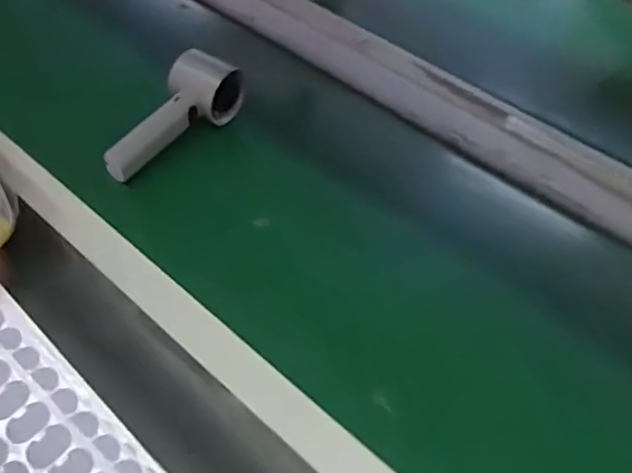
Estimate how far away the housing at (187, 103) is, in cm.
55.5
